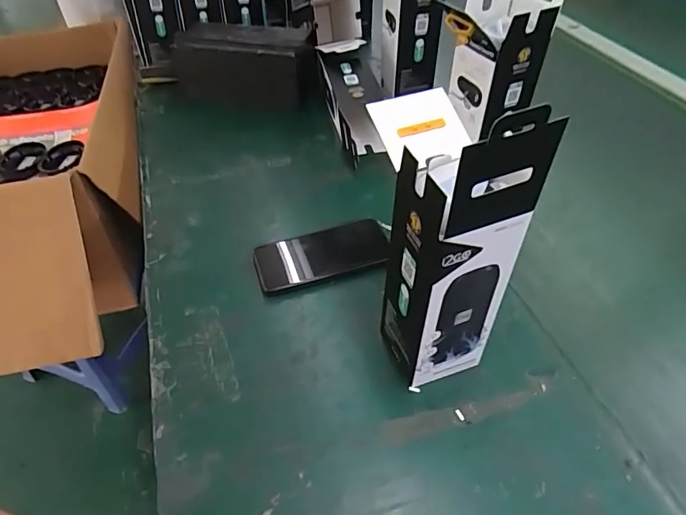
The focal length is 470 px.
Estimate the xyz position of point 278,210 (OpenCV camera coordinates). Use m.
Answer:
(-0.092, -0.066, 0.656)

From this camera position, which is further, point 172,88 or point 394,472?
point 172,88

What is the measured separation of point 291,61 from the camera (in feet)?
2.498

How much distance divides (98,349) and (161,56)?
576mm

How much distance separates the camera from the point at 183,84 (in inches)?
34.96

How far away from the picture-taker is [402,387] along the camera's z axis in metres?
0.464

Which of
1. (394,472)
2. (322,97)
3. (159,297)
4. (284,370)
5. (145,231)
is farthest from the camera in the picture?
(322,97)

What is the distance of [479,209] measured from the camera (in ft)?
1.019

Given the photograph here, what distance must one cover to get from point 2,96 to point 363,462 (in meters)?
1.294

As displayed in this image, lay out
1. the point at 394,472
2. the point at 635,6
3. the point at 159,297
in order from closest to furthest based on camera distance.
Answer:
the point at 394,472 → the point at 159,297 → the point at 635,6

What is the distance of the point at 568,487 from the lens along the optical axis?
400mm

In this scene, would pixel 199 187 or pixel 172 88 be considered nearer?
pixel 199 187

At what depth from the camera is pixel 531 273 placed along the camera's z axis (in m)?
0.560

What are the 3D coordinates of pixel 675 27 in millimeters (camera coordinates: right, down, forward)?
(981, -680, 1448)

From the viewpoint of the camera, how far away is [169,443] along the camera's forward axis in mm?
422

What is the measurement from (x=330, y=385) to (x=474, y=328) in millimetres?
148

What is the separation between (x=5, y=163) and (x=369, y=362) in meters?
0.784

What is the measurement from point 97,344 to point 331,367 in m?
0.402

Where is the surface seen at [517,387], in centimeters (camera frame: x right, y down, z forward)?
(16.7, 12.5, 46.2)

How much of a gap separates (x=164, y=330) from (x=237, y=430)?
148 millimetres

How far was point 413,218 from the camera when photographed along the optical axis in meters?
0.350

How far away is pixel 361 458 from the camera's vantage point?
16.34 inches
